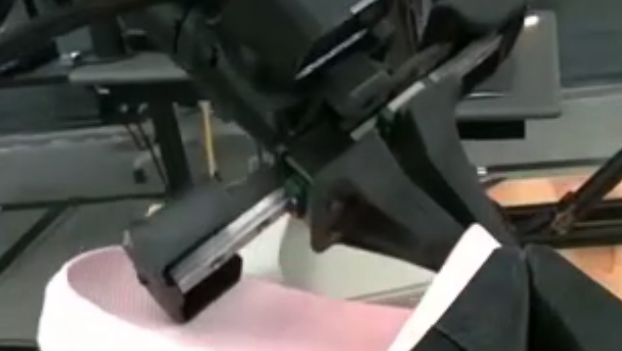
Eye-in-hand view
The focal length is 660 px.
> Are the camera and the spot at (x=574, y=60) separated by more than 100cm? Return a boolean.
true
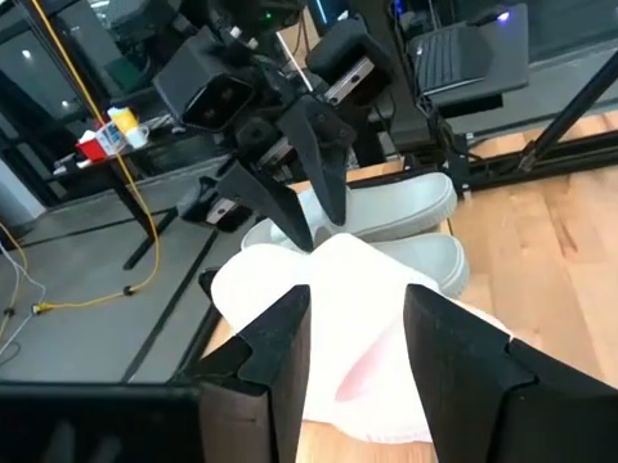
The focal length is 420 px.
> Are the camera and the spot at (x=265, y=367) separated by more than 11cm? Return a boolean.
false
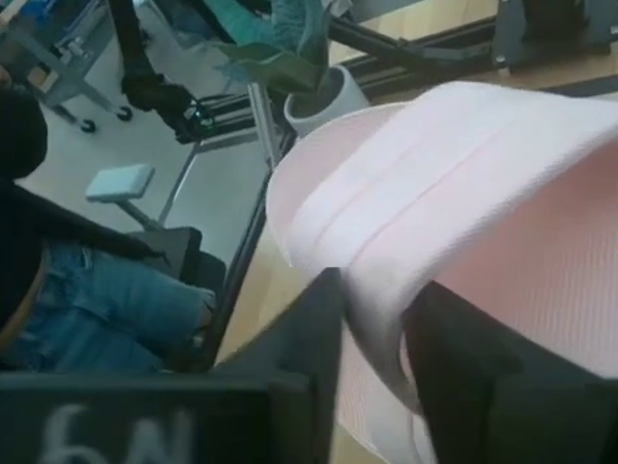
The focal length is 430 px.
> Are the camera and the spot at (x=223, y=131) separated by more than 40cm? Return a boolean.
true
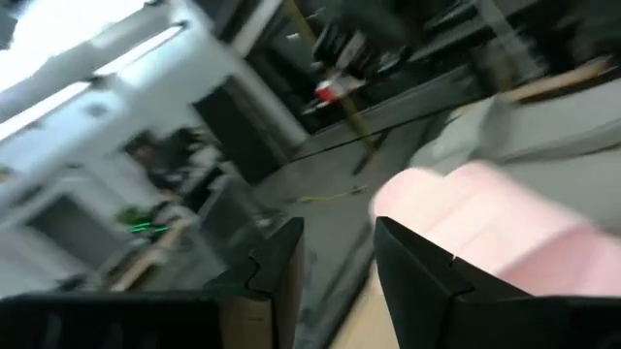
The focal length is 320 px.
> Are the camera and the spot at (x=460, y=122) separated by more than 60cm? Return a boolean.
false
